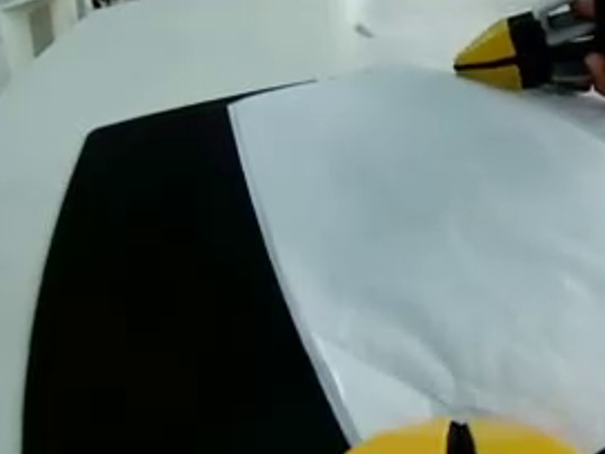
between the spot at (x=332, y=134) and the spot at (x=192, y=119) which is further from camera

The spot at (x=192, y=119).

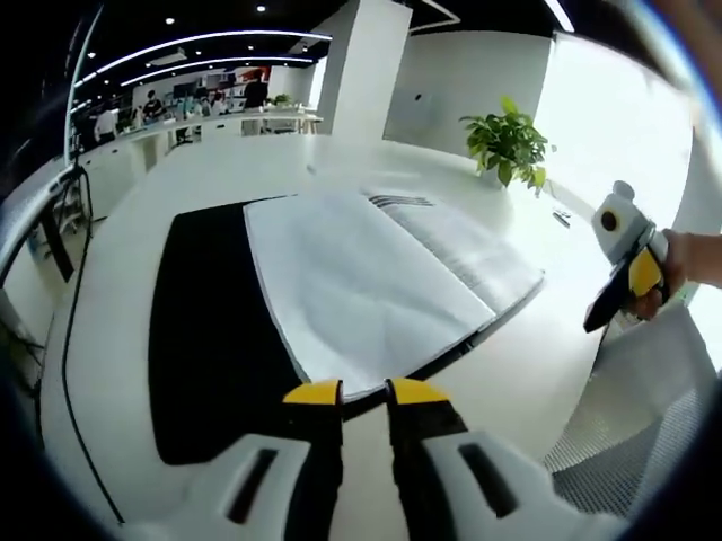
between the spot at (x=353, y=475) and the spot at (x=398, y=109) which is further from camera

The spot at (x=398, y=109).

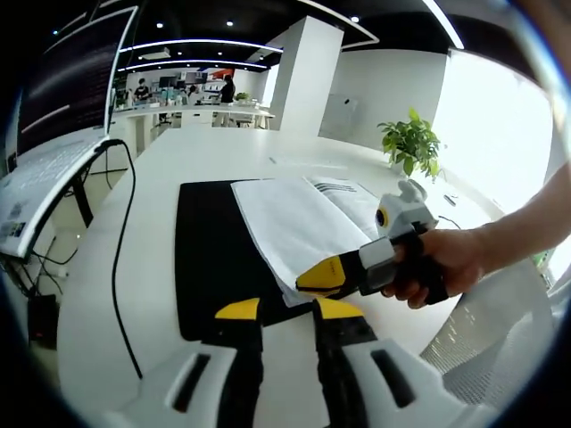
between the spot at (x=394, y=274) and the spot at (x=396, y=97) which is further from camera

The spot at (x=396, y=97).

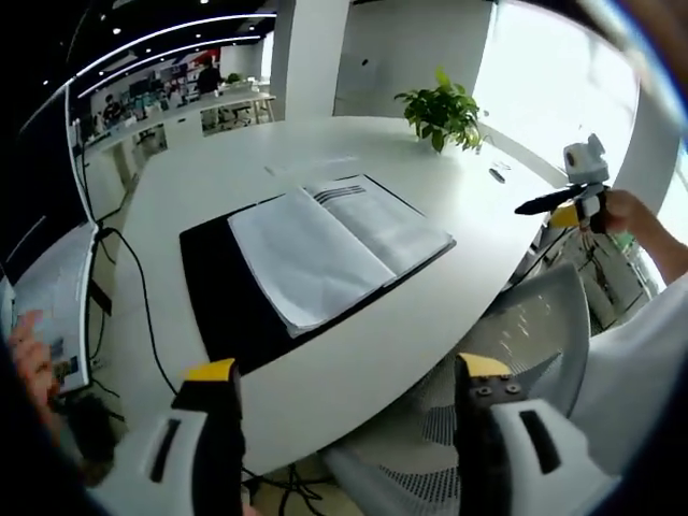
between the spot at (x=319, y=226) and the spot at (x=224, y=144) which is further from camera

The spot at (x=224, y=144).

